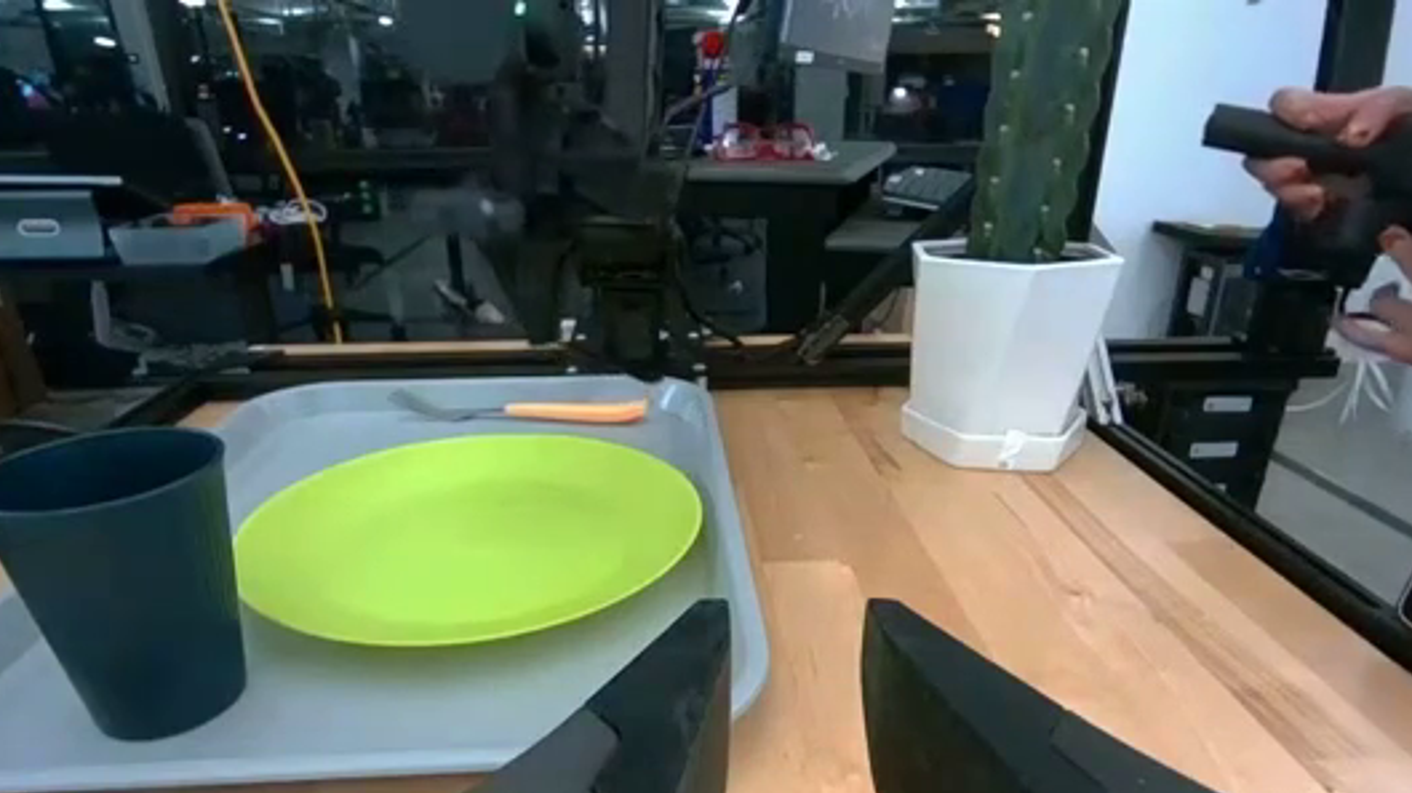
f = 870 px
If something struck the cup on its left as seen in the photo, would the cup move toward the edge or the middle of the frame?
=> The middle.
Gust hitting the cup on its outward-facing side: would it move left or right in the photo?
=> Right.
In a left-right mirrored copy of this photo, which side shows the plate at (468,538), right or left?
=> Right.
